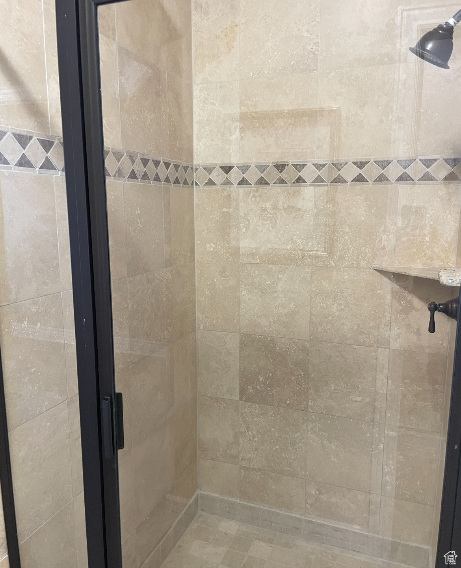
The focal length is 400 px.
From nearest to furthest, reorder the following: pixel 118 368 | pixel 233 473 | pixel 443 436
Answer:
pixel 443 436
pixel 118 368
pixel 233 473

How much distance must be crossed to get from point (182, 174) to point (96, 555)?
92 cm

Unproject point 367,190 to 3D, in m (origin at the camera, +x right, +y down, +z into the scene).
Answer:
(0.31, -0.21, 0.91)

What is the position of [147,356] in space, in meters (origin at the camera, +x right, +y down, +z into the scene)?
(-0.19, 0.17, 0.94)

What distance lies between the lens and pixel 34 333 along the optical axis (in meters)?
0.87

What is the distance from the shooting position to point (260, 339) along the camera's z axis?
1106mm

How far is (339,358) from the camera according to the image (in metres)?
1.02

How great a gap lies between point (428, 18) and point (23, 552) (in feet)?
4.48

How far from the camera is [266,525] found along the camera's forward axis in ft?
3.79

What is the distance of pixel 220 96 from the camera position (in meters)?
1.02

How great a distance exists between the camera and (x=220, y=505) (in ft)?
3.89

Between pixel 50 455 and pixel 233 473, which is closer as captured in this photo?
pixel 50 455

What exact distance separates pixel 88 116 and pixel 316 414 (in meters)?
0.89

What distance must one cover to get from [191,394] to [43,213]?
1.95 feet

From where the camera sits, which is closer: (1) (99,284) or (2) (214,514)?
(1) (99,284)

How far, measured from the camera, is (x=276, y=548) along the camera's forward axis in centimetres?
113

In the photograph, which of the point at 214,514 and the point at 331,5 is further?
the point at 214,514

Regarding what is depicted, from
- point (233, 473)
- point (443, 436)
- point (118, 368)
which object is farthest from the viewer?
point (233, 473)

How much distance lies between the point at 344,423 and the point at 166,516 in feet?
1.72

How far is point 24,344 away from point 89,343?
0.14 metres

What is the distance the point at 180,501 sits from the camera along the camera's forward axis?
109 cm

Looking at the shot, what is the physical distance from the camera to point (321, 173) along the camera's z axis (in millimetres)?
958

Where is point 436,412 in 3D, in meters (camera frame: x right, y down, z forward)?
(0.40, 0.25, 0.78)
